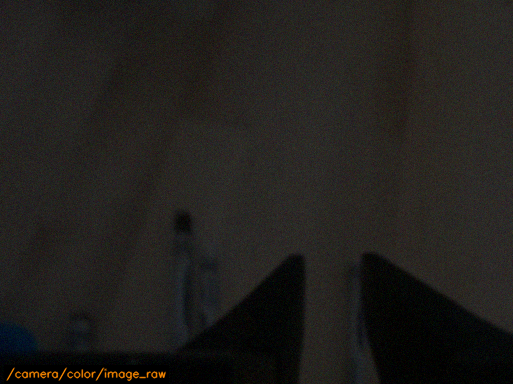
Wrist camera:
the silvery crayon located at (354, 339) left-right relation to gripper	right
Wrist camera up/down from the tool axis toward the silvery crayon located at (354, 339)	down
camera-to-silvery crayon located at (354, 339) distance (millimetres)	193
